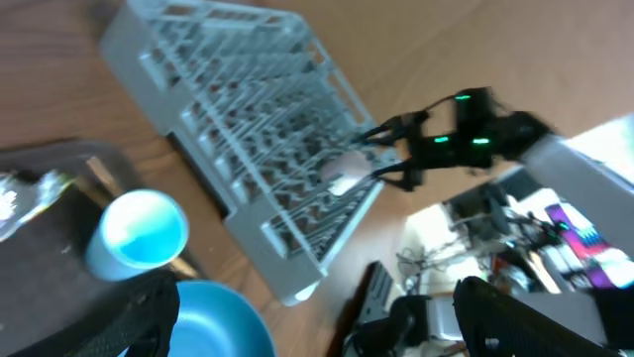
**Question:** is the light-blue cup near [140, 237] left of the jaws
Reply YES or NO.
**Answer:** YES

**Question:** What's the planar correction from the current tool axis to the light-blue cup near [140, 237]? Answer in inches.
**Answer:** 7.7 left / 5.5 down

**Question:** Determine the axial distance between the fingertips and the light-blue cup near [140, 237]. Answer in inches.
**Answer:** 8.4

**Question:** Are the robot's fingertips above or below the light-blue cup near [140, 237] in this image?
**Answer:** below

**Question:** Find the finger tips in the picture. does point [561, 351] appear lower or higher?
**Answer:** lower

